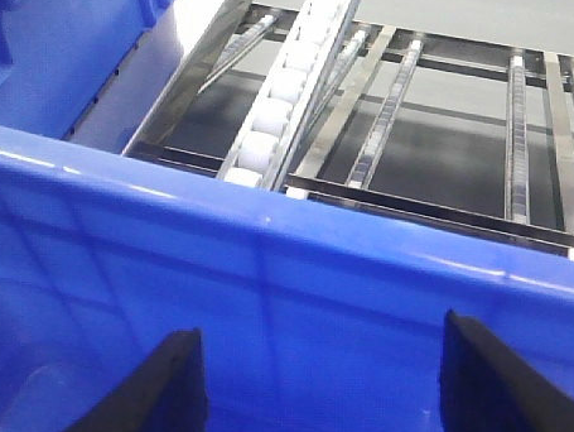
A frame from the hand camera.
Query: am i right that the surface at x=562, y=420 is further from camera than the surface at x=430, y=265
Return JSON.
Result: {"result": false}
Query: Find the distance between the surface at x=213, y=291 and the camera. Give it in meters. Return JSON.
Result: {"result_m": 0.217}
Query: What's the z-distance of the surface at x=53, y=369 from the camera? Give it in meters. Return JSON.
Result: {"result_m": 0.320}
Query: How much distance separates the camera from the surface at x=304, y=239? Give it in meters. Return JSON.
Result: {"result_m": 0.179}
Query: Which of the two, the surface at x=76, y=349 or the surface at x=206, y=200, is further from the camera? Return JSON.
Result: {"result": "surface at x=76, y=349"}
